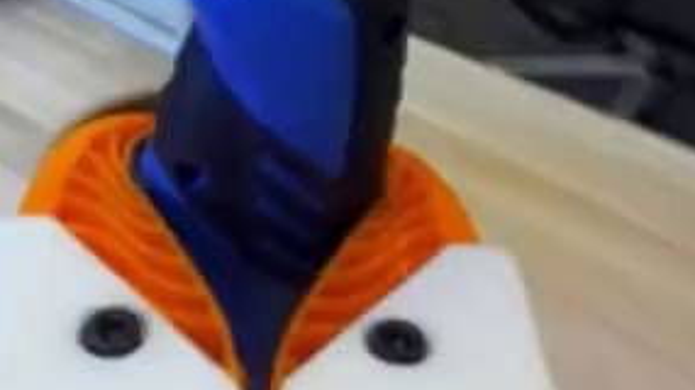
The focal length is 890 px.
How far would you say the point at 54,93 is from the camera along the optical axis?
0.690 meters

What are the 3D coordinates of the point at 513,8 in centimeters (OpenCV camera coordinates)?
(44.5, -50.8, 244.6)

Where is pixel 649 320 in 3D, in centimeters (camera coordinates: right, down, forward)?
(17.6, 7.2, 56.3)

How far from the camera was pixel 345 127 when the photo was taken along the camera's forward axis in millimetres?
162

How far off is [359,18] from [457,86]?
0.570 metres

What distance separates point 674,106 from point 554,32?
254 mm

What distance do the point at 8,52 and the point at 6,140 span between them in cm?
11.5

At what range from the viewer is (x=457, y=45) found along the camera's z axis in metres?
2.323

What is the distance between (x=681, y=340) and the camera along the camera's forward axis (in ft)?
1.817

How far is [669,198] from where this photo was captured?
2.082 ft

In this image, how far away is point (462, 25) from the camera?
7.828ft

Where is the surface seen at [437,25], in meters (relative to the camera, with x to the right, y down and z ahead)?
(0.237, -0.453, 2.383)

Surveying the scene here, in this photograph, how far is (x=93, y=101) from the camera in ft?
2.253

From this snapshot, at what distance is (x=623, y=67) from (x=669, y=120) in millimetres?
141

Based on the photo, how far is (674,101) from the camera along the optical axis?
5.476 feet

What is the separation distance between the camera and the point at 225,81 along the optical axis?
0.160m
